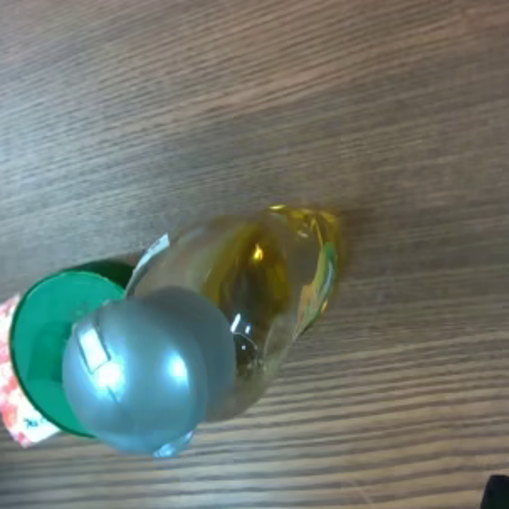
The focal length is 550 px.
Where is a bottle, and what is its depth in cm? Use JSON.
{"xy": [175, 353], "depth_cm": 10.1}
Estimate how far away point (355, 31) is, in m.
0.230
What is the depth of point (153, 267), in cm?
12.9
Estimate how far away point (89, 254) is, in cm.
29.0
